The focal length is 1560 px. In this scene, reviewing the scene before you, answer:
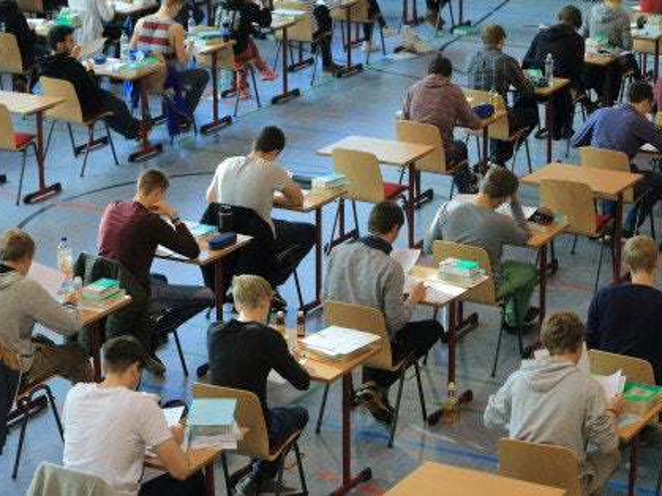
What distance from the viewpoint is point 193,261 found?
9770mm

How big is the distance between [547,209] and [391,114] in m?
5.21

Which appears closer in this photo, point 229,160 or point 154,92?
point 229,160

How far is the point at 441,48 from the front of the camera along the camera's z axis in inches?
714

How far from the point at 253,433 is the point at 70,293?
185 cm

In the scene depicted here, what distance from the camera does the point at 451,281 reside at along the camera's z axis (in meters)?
9.42

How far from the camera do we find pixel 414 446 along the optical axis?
899 cm

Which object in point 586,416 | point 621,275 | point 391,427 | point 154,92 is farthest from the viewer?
point 154,92

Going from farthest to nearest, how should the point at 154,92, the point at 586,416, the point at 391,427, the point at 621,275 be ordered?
the point at 154,92, the point at 621,275, the point at 391,427, the point at 586,416

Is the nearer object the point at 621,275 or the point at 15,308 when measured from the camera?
the point at 15,308

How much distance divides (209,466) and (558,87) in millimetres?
7251

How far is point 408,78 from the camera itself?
16.9 m

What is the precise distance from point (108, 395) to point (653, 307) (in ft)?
9.74

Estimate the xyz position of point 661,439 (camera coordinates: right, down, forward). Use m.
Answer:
(1.90, 1.10, 9.00)

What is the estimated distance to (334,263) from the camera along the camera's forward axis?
9039mm

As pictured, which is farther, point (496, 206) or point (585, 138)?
point (585, 138)

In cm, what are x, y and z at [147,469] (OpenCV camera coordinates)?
(-92, 112, 789)

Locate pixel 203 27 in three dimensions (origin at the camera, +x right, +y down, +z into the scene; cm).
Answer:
(-129, -223, 1581)

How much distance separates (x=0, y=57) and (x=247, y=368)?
8.80 meters

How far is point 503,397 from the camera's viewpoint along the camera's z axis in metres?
7.40

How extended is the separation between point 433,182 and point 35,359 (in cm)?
563

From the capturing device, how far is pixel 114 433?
6.92 metres

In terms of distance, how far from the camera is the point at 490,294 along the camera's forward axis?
978cm
